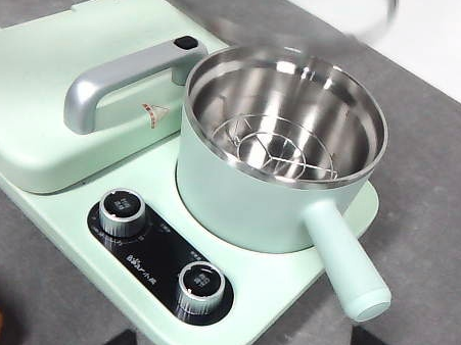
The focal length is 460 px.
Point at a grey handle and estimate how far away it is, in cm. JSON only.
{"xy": [179, 55], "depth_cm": 37.9}
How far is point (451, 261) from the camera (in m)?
0.489
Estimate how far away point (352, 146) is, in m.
0.380
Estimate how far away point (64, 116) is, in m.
0.354
